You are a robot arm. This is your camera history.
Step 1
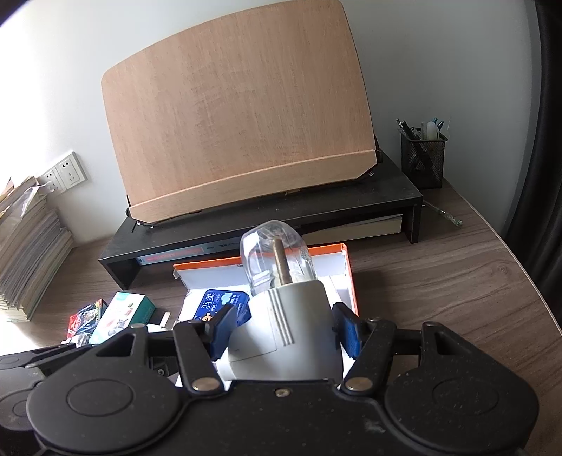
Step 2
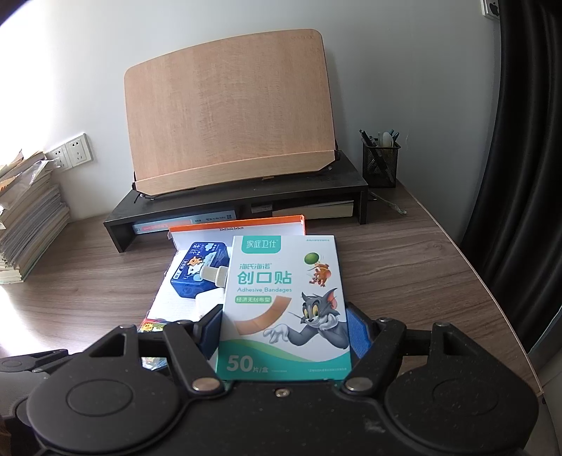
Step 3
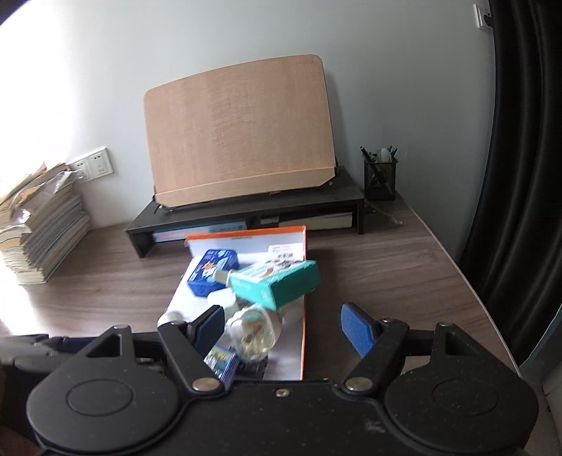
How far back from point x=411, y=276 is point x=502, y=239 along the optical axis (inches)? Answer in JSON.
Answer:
{"estimate_in": 6}
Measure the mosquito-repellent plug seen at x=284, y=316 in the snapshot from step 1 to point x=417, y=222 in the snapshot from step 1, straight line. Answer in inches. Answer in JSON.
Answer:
{"estimate_in": 11}
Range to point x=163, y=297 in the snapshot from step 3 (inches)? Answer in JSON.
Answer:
{"estimate_in": 16}
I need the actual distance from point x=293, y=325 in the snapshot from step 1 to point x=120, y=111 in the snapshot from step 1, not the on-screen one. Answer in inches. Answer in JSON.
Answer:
{"estimate_in": 16}
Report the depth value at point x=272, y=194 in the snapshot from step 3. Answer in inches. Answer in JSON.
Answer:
{"estimate_in": 20}
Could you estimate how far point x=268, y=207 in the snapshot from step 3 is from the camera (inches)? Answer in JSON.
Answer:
{"estimate_in": 18}
